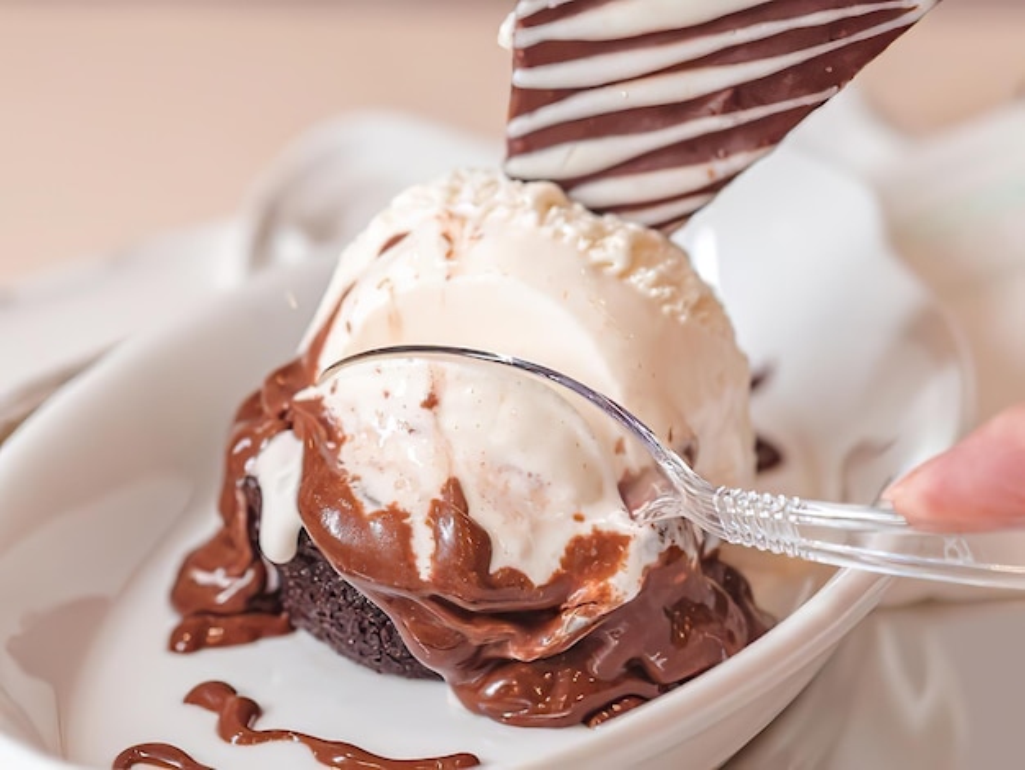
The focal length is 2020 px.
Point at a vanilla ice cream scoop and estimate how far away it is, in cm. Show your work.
Location: (542, 318)
Endpoints: (297, 397), (744, 357)
Apparent span = √((744 - 297)² + (397 - 357)²) = 449 px
True span ≈ 5.7 cm
Depth = focal length · true span / apparent span = 2020 · 5.7 / 449 = 25.6 cm
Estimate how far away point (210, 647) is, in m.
0.267
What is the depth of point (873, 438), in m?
0.296
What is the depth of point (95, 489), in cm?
28.6
